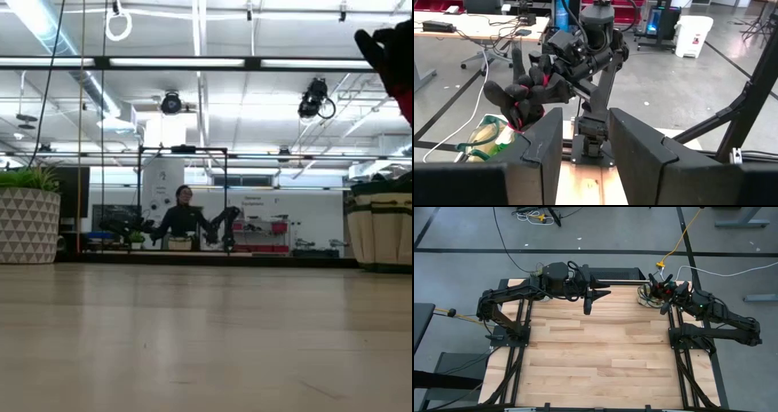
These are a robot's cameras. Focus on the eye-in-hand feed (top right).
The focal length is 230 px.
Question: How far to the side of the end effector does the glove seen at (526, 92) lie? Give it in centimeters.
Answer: Left 7.5 cm.

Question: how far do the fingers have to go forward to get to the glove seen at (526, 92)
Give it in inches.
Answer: 9.7 in.

